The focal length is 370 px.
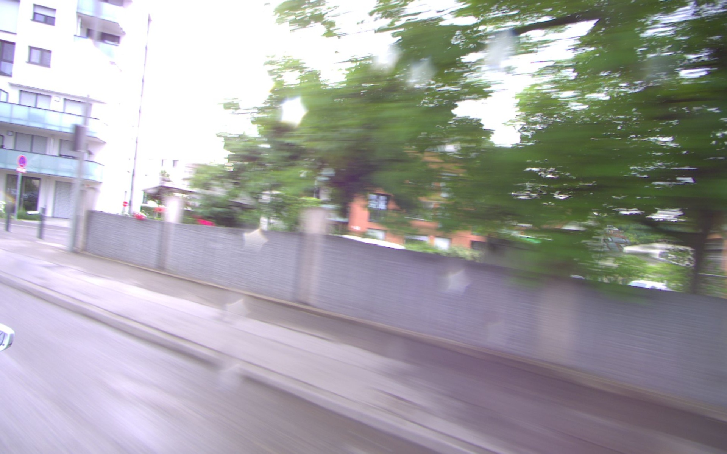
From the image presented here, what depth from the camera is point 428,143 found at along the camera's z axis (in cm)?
354

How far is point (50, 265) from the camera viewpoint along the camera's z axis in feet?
24.1

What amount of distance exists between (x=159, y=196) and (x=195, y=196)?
33.3 inches

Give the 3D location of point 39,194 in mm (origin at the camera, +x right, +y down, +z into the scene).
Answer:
(-23225, -2905, 26606)

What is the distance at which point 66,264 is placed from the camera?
7.55m

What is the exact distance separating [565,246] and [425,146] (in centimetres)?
203

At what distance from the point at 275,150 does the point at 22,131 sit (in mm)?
29361

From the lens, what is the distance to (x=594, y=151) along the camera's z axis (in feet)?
11.9

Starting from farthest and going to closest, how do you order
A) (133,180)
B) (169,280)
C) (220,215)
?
1. (133,180)
2. (220,215)
3. (169,280)

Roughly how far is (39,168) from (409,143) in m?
30.9

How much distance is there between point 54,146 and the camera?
26.8 metres

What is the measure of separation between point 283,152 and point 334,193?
9.17 ft

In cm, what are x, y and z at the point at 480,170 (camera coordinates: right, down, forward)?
(144, -80, 467)

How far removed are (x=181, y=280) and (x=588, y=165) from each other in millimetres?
7296

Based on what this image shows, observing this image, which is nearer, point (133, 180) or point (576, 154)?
point (576, 154)

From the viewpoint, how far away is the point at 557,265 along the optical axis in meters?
4.63

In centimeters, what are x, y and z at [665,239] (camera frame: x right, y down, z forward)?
(400, 3, 498)

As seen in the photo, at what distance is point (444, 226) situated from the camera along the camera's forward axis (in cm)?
508

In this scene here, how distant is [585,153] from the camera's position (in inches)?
141

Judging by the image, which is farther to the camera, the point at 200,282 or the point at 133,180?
the point at 133,180

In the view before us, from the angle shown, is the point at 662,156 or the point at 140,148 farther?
the point at 140,148

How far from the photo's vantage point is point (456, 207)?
4.99m

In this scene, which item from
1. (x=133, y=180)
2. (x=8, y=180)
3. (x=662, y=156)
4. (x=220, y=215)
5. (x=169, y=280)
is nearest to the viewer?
(x=662, y=156)
